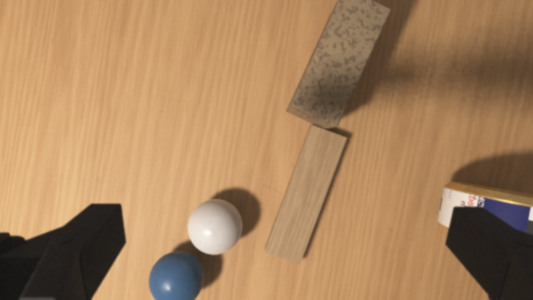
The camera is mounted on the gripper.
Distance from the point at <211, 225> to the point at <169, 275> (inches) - 2 inches
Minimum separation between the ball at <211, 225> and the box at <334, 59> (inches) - 3 inches
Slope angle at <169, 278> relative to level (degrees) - 23°
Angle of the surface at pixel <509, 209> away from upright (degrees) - 53°
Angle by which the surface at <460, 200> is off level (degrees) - 76°
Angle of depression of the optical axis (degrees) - 88°
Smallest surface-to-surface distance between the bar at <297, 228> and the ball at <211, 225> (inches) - 1 inch
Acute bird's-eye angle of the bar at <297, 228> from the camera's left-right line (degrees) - 70°
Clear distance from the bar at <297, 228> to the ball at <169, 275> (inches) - 2 inches
